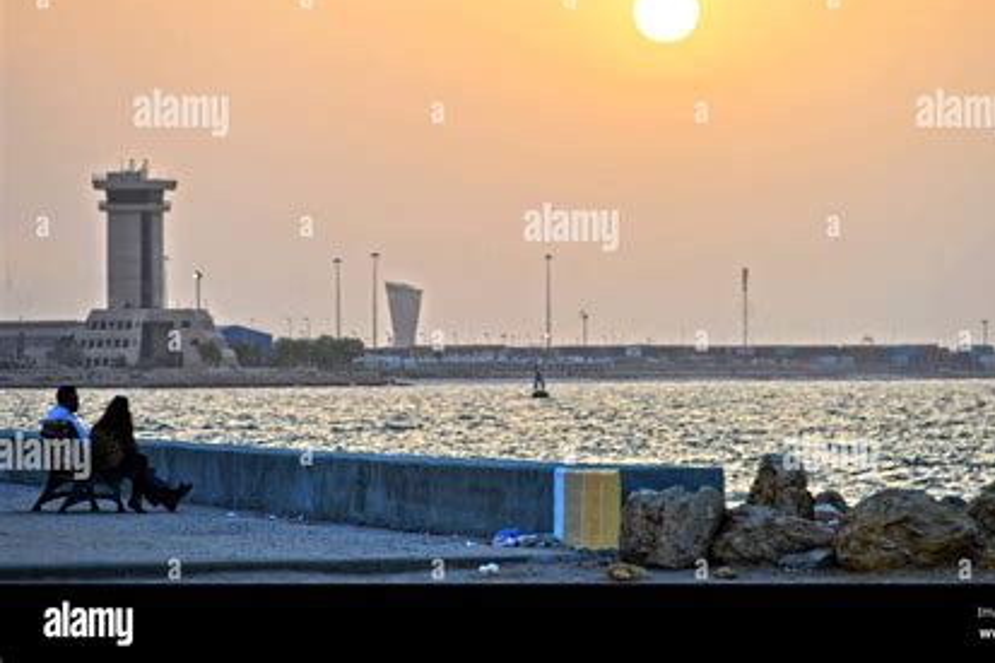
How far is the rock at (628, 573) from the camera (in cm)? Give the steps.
Edge pixels: (606, 572), (645, 572)
Actual size: about 28.9 cm
Apparent size = 645 - 606 = 39 px
Focal length: about 2640 px
Depth = focal length * actual size / apparent size = 2640 * 28.9 / 39 = 1956.3 cm
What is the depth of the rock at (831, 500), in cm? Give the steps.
Edge pixels: (813, 498), (849, 507)
Actual size: about 39.8 cm
Apparent size = sqrt((849 - 813)^2 + (507 - 498)^2) = 37 px
Depth = focal length * actual size / apparent size = 2640 * 39.8 / 37 = 2839.8 cm
